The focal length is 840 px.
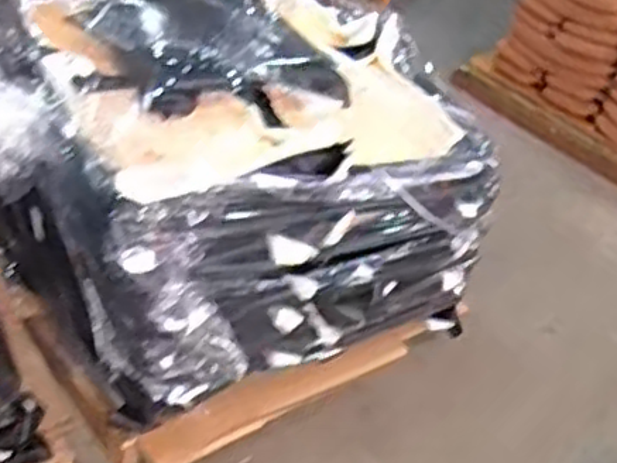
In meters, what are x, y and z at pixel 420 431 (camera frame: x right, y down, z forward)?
(0.252, 0.460, 1.971)

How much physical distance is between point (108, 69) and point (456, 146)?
28.53 inches

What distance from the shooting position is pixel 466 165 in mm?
1724

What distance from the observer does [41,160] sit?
5.218 feet

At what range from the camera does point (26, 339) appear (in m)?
1.866

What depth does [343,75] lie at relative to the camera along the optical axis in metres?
1.927

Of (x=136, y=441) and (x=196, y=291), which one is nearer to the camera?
(x=196, y=291)

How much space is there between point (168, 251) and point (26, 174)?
381 mm

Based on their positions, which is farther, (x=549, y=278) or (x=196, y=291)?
(x=549, y=278)

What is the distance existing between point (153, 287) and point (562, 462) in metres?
1.068

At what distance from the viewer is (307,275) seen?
66.10 inches

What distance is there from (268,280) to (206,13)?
714mm

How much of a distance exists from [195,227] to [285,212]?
0.183 metres

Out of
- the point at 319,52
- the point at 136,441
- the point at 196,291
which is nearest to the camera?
the point at 196,291

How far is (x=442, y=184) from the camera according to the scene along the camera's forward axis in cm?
172.4

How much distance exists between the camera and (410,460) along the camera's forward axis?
75.09 inches

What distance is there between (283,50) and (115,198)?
0.646 meters

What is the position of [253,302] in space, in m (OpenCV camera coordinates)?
(-0.110, 0.141, 1.656)

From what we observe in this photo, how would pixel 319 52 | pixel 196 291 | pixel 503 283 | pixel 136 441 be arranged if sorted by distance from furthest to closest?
pixel 503 283
pixel 319 52
pixel 136 441
pixel 196 291

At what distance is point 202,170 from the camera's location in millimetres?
1546

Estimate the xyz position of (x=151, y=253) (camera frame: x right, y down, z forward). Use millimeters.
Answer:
(-272, 38, 1437)

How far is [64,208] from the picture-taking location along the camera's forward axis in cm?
161.6
